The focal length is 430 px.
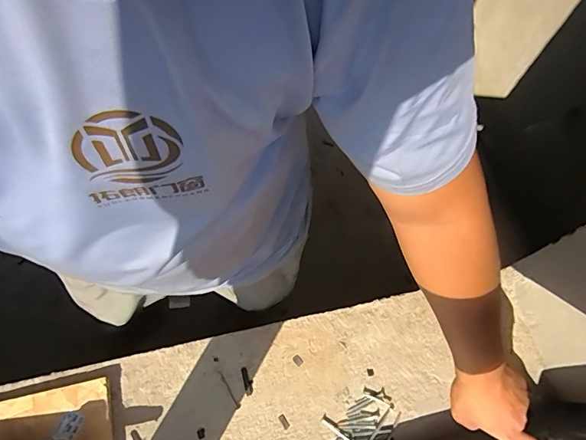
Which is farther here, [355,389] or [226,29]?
[355,389]

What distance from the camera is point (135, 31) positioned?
178 millimetres

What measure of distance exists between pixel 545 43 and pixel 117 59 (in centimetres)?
145.8

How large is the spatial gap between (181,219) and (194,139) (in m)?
0.098

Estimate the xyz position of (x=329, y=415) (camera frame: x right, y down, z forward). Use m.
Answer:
(0.052, 0.283, 0.619)

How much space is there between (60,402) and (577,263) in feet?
2.351

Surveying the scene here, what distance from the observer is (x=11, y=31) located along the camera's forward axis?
0.558 ft

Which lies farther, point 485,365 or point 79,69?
point 485,365

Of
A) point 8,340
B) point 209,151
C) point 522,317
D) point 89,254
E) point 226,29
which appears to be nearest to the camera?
point 226,29

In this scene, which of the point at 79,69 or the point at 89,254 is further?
the point at 89,254

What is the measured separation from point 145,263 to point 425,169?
9.08 inches

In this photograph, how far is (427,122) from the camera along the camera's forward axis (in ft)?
0.875

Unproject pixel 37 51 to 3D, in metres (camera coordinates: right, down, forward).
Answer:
(-0.106, -0.070, 0.178)

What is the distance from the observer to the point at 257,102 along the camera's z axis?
0.216 metres

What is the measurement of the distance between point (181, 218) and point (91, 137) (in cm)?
10.7

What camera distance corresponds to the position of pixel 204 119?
0.722 feet

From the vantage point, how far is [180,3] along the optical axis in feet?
0.567

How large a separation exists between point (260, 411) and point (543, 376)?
0.426 m

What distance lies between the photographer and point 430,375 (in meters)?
0.647

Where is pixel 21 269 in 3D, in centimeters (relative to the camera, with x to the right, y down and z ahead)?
(-97.3, 17.7, 152.9)

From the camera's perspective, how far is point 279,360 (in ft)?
2.121

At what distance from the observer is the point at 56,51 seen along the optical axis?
7.04 inches

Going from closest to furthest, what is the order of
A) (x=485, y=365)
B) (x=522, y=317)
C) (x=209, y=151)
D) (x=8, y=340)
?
(x=209, y=151) → (x=485, y=365) → (x=522, y=317) → (x=8, y=340)
